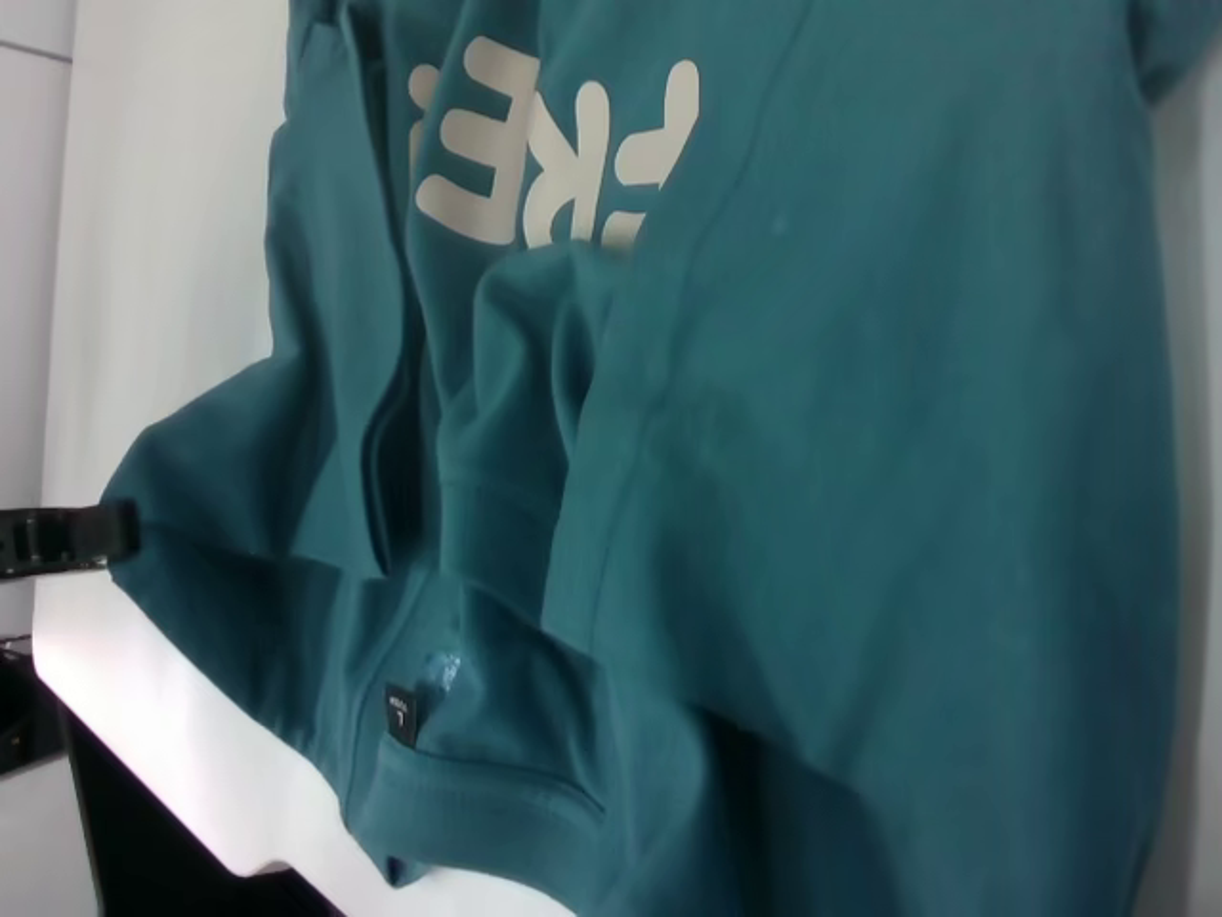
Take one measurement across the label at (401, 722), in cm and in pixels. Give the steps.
Real span ≈ 1.4 cm
Endpoints: (401, 688), (401, 744)
Apparent span = 744 − 688 = 56 px
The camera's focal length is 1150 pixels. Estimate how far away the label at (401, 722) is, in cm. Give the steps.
Depth = focal length × real span ÷ apparent span = 1150 × 1.4 ÷ 56 = 28.8 cm
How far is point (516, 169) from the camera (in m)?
0.334
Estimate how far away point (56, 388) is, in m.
0.804
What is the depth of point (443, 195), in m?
0.342
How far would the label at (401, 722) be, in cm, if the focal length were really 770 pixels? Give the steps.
Depth = focal length × real span ÷ apparent span = 770 × 1.4 ÷ 56 = 19.2 cm
